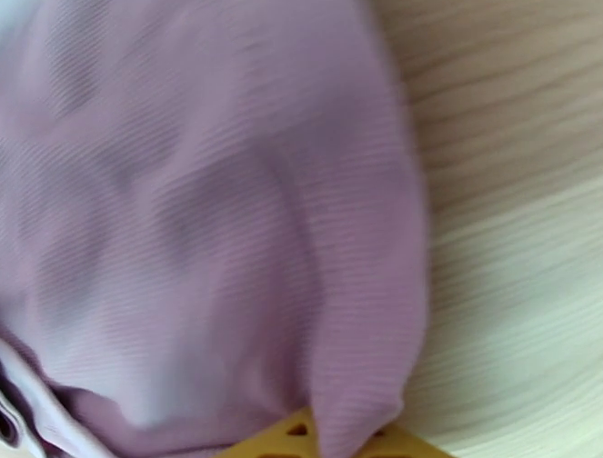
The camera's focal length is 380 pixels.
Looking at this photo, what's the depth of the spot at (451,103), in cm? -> 6.9 cm
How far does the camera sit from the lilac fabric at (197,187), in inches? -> 3.1 in
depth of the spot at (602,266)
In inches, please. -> 2.7 in
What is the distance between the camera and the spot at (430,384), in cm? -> 8.4 cm
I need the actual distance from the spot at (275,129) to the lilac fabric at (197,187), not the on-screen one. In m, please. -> 0.021 m
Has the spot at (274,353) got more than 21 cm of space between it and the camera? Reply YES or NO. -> NO
